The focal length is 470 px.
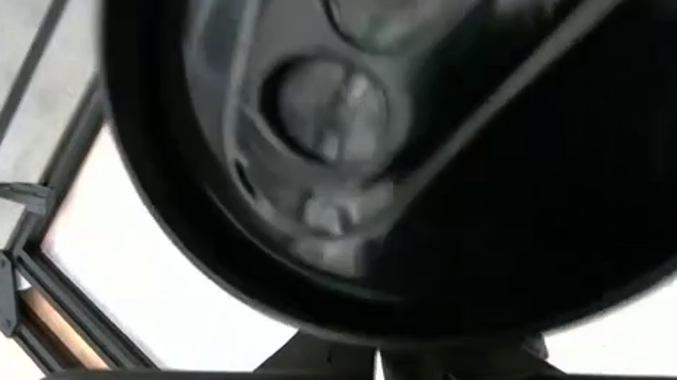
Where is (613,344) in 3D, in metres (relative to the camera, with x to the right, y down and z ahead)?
(0.168, 0.095, 0.290)

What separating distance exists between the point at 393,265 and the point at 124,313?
15.36 inches

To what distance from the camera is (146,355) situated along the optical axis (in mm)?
387

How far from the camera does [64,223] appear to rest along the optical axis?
436 millimetres

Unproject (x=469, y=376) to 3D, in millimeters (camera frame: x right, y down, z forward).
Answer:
(16, 22, 56)

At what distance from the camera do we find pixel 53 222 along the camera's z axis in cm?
43.8

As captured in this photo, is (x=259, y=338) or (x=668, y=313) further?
(x=259, y=338)

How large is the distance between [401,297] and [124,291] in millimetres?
392

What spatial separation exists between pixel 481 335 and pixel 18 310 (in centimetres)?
47.2

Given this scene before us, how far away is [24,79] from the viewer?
1623 mm

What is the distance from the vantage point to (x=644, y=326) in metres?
0.285

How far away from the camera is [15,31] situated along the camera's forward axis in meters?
1.644

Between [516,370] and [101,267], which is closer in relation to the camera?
[516,370]

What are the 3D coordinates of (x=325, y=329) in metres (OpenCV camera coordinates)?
(-0.002, 0.020, 0.068)

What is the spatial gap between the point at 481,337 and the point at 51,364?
443mm

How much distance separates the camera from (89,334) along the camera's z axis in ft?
1.269

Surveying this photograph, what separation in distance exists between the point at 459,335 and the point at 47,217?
46.4 cm

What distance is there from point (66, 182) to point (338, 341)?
0.441 m

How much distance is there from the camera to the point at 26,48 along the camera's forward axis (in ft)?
5.320

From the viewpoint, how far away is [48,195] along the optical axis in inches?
16.19

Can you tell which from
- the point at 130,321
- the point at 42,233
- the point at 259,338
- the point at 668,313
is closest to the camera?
the point at 668,313

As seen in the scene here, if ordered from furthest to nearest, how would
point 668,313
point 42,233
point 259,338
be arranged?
point 42,233 > point 259,338 > point 668,313

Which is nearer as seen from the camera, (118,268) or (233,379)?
(233,379)
